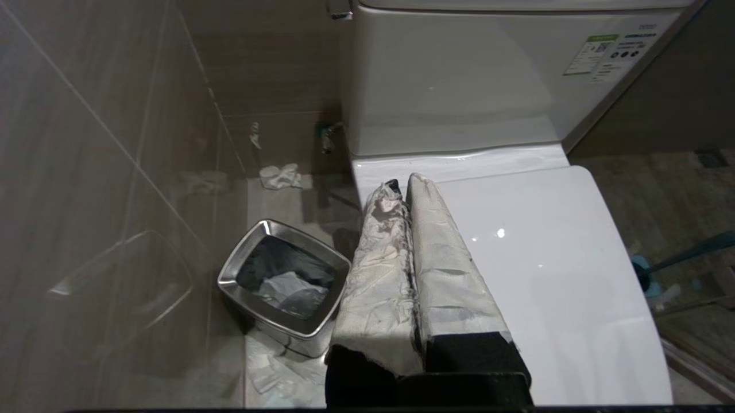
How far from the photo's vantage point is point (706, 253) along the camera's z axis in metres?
0.69

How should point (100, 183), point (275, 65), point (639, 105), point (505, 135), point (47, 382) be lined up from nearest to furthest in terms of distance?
point (47, 382) < point (100, 183) < point (505, 135) < point (275, 65) < point (639, 105)

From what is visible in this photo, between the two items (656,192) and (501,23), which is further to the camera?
(656,192)

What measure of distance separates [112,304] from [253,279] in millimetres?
406

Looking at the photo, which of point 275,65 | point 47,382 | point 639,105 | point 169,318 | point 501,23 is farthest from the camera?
point 639,105

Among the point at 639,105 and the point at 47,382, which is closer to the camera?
the point at 47,382

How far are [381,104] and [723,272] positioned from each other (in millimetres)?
756

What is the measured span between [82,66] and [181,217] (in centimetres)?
27.0

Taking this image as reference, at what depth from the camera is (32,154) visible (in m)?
0.28

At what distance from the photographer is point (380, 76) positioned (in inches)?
19.16

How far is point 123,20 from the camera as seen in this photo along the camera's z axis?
0.43 metres

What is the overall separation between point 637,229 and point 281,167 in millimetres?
953

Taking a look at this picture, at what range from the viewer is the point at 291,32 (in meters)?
0.71

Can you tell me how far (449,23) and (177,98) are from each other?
0.43 meters

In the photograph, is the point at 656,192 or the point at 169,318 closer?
the point at 169,318

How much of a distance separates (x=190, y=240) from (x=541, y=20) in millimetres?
587

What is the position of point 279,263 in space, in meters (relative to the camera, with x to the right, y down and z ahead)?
(-0.185, 0.109, 0.805)

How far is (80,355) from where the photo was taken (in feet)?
1.04

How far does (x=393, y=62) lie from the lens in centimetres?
46.7

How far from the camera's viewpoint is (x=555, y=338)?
0.51m

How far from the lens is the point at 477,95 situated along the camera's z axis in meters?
0.55

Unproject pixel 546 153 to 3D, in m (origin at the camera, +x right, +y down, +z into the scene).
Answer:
(0.337, -0.110, 0.697)

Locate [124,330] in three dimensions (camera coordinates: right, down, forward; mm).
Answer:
(-250, 123, 386)
